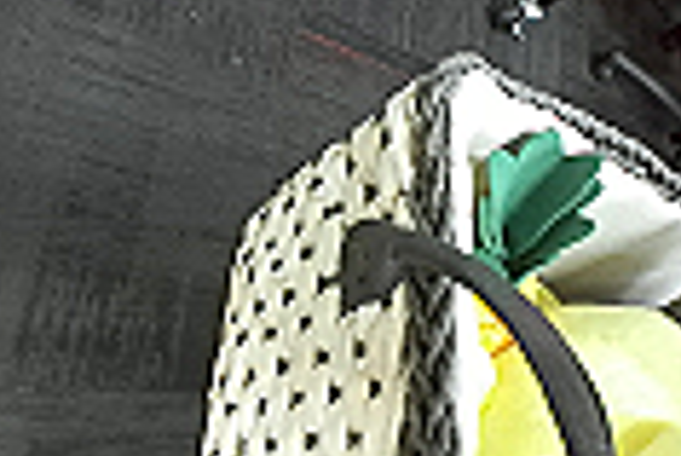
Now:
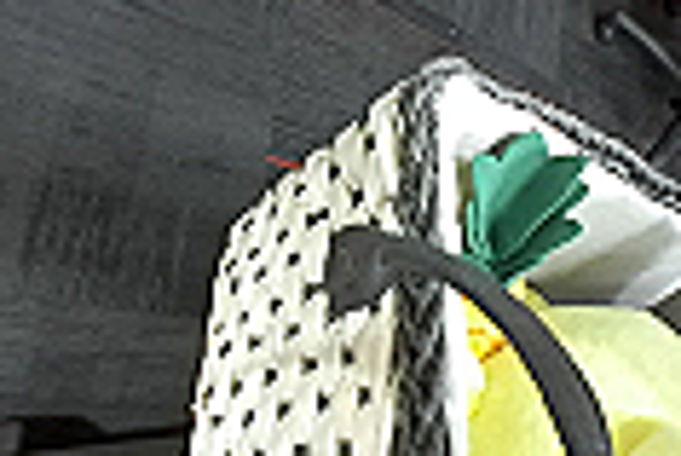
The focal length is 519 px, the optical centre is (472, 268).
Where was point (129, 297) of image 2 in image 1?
[128, 376]
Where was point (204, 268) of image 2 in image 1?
[205, 340]
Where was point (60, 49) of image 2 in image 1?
[57, 128]
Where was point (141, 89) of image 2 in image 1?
[139, 162]
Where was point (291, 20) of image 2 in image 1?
[290, 82]
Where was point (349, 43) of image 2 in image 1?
[348, 101]
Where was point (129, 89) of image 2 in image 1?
[127, 163]
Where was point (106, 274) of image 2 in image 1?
[104, 354]
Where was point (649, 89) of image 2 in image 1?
[649, 125]
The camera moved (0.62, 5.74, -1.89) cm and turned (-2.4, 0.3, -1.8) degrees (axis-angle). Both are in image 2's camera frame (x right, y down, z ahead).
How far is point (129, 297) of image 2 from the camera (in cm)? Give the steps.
Same point in image 1: (128, 376)
Lens distortion: small
Without the rotation = (128, 376) rotated by (2.4, -0.3, 1.8) degrees = (124, 343)
Shift in y = 343 − 297 = 46 px
Pixels from centre = 343 − 268 = 75 px
Depth = (focal length × move down − pixels from centre × move ahead) / shift = (519 × 5.74 − 75 × (-1.89)) / 46 = (2979.06 − (-141.75)) / 46 = 3120.81 / 46 = 67.8 cm
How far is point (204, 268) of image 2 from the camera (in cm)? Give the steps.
Same point in image 1: (205, 340)
Lens distortion: small
Without the rotation = (205, 340) rotated by (2.4, -0.3, 1.8) degrees = (201, 310)
Shift in y = 310 − 268 = 42 px
Pixels from centre = 310 − 268 = 42 px
Depth = (focal length × move down − pixels from centre × move ahead) / shift = (519 × 5.74 − 42 × (-1.89)) / 42 = (2979.06 − (-79.38)) / 42 = 3058.44 / 42 = 72.8 cm
